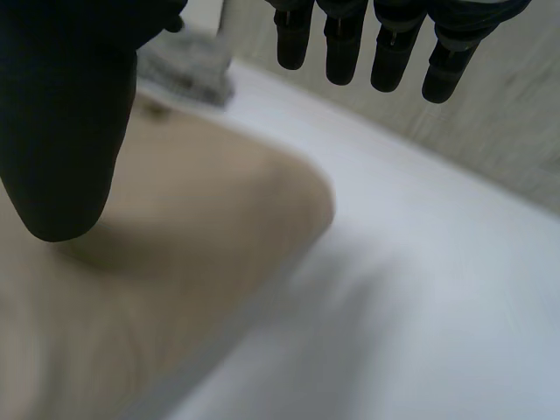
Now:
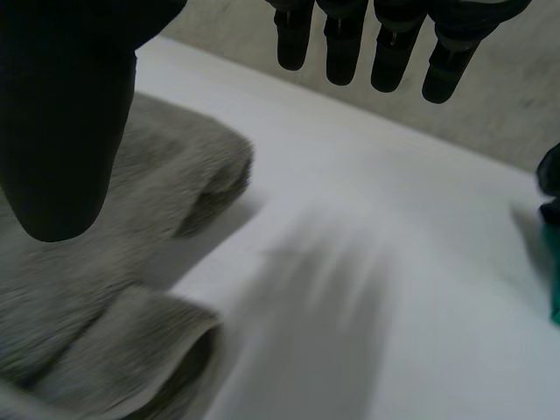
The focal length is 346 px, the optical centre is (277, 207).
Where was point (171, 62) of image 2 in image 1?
[267, 116]
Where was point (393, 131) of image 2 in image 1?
[526, 233]
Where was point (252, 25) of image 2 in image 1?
[358, 87]
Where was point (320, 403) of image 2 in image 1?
out of view
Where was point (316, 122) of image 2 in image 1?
[430, 209]
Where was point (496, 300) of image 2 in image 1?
out of view
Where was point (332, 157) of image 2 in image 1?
[461, 267]
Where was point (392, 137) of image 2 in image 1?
[528, 243]
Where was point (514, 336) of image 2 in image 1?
out of view
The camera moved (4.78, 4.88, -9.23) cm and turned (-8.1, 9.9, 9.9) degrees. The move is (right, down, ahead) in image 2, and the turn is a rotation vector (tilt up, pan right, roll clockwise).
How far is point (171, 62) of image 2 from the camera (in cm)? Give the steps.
In image 1: (267, 116)
Lens distortion: small
With the camera's turn undone = (267, 116) rotated by (8.1, -9.9, -9.9) degrees = (183, 67)
Parallax in x = 183 - 171 = 12 px
Pixels from centre = 183 - 277 = -94 px
Depth = (focal length × move right - pixels from centre × move ahead) / parallax = (346 × 4.78 - (-94) × (-9.23)) / 12 = (1653.88 - 867.62) / 12 = 786.26 / 12 = 65.5 cm
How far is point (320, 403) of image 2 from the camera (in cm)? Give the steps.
In image 1: out of view, so can't triangulate
Estimated depth ≈ 18.2 cm
